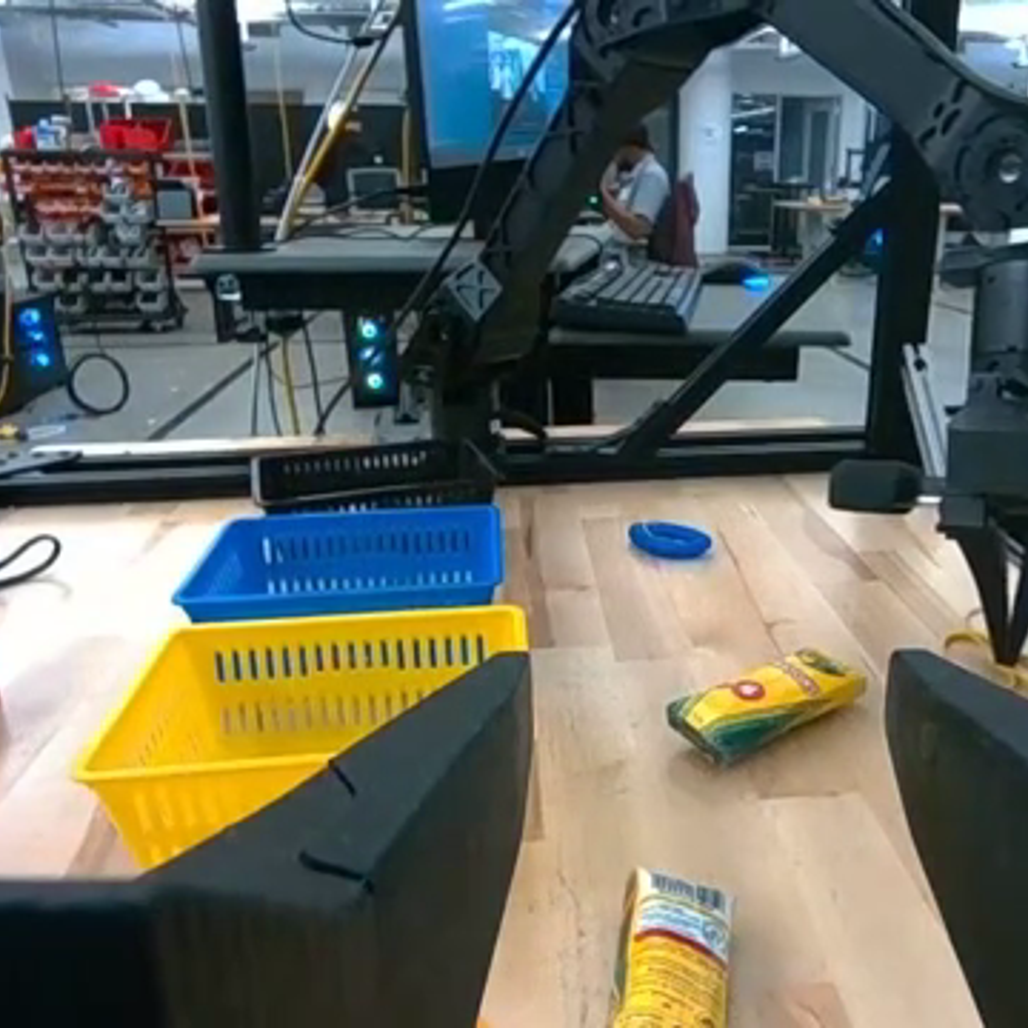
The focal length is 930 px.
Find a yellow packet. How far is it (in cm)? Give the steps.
Location: (678, 912)
Edge pixels: (619, 947), (727, 957)
Size in the image = sqrt((727 - 619)**2 + (957 - 947)**2) = 108 px
Real size ~ 3.3 cm
Depth = focal length * real size / size in the image = 930 * 3.3 / 108 = 28.4 cm
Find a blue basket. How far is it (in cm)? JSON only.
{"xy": [361, 561], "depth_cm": 53.7}
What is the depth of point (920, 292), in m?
0.751
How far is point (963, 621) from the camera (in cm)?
52.7
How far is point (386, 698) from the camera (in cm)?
40.8
